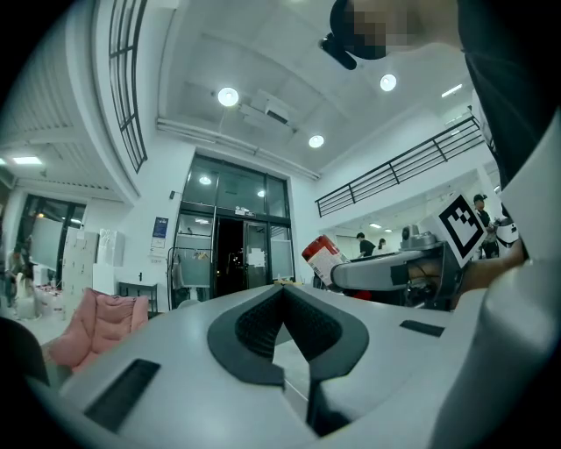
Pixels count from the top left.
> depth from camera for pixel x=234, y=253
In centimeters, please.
359
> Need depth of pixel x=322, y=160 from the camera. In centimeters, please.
583
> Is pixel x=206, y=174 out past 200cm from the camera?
yes
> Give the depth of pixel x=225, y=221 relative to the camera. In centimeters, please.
369
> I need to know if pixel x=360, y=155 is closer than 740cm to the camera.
yes
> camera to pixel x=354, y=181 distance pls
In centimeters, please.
446
